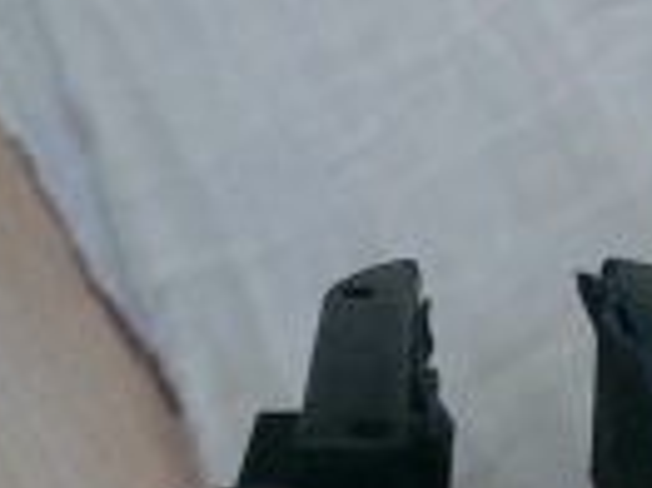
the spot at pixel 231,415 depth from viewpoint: 5.8 in
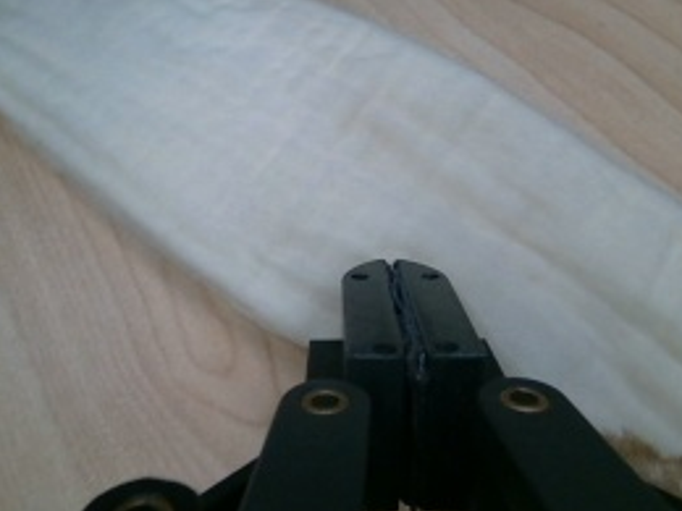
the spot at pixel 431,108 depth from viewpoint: 5.2 in
